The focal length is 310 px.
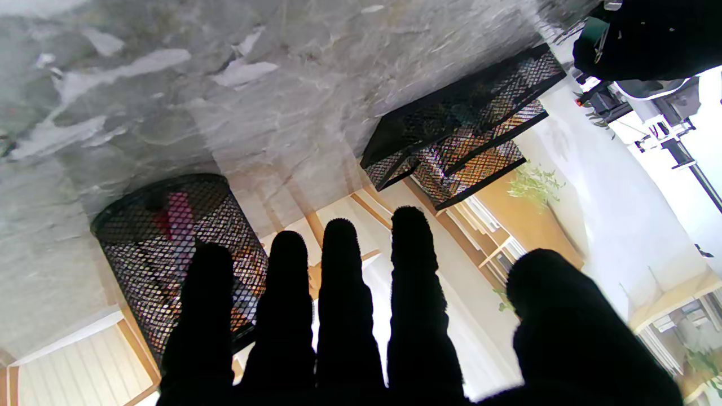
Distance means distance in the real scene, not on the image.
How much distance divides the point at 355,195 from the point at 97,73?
0.458 metres

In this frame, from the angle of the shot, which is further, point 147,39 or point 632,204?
point 632,204

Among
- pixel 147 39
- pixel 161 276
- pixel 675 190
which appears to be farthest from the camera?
pixel 675 190

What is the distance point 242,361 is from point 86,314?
0.582ft

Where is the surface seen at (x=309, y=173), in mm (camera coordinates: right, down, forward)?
(-43, -31, 298)

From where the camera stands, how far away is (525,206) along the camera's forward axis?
623 mm

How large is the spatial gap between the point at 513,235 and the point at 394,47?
0.504 metres

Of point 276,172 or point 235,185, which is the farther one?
point 276,172

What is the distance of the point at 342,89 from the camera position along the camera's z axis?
181 millimetres

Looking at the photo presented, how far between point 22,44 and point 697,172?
168.04 inches

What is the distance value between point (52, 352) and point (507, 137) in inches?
22.58

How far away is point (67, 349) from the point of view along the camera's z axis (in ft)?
1.199

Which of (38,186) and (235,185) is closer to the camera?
(38,186)

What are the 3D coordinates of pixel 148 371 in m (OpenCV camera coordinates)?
(-0.251, 0.203, 0.373)

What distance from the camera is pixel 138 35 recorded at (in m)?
0.087

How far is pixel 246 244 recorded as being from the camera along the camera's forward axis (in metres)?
0.190

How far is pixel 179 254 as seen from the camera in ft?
0.557

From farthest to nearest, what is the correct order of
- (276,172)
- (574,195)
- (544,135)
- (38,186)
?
1. (544,135)
2. (574,195)
3. (276,172)
4. (38,186)

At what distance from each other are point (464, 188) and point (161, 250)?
27.5 centimetres

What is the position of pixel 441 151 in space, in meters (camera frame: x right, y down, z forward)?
(0.088, -0.054, 0.308)

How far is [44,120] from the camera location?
3.72 inches

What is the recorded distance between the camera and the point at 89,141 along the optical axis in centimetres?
11.2

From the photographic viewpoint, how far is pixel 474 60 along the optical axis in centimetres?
25.7
